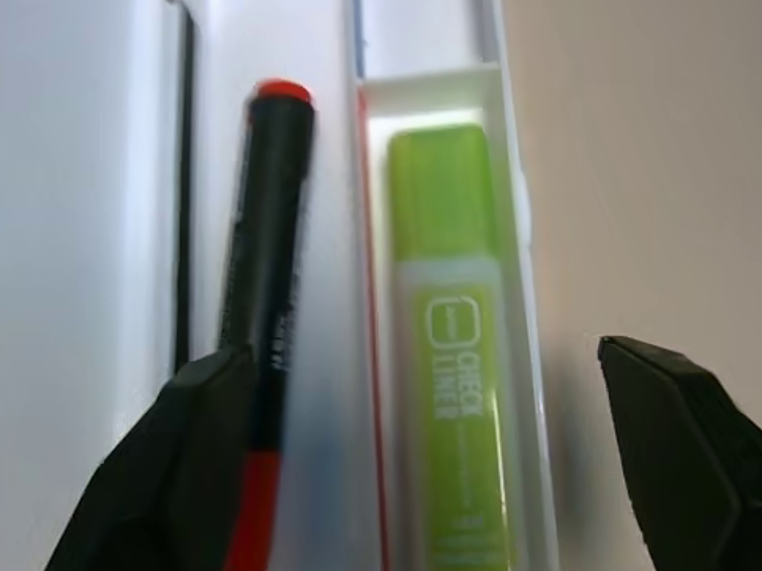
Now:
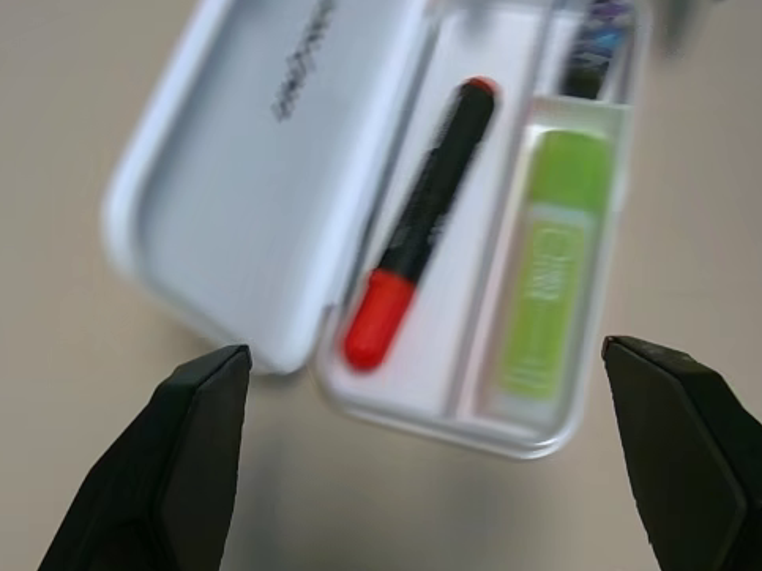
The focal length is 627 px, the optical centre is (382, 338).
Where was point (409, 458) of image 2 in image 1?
out of view
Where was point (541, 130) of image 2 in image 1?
[387, 133]
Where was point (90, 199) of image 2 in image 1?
out of view
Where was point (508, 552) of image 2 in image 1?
out of view
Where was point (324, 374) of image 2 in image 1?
out of view
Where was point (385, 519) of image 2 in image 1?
out of view
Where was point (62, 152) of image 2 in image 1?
out of view
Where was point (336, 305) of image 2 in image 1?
hidden
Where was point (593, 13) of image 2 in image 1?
out of view
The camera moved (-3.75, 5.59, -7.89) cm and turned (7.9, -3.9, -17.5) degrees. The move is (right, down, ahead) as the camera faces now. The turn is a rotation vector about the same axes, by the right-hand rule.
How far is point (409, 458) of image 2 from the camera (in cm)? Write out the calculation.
Same point in image 1: out of view, so can't triangulate
Depth ≈ 20.2 cm
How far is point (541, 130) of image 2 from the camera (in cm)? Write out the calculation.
Same point in image 1: (387, 133)
Lens distortion: small
With the camera's turn undone = (387, 133) rotated by (-7.9, 3.9, 17.5) degrees = (475, 240)
Shift in y = 240 - 130 = 110 px
Pixels from centre = 240 - 338 = -98 px
Depth = (focal length · move down - pixels from centre · move ahead) / shift = (627 · 5.59 - (-98) · (-7.89)) / 110 = (3504.93 - 773.22) / 110 = 2731.71 / 110 = 24.8 cm
